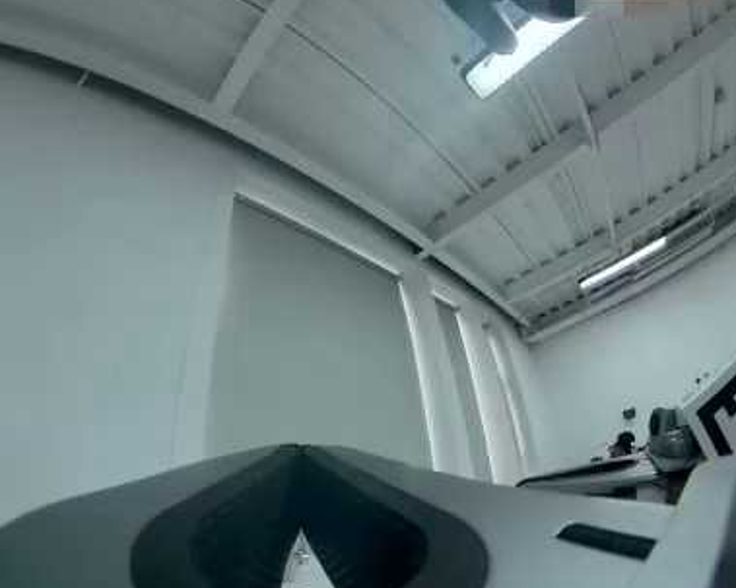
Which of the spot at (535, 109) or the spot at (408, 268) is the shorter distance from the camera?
the spot at (535, 109)
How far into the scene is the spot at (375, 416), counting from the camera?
153 centimetres
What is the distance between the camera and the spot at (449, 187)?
218 centimetres
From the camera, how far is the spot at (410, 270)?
244 centimetres
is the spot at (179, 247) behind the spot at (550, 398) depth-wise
no
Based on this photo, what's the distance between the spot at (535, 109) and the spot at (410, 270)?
148 centimetres
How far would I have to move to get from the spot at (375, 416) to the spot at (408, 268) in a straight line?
129 centimetres
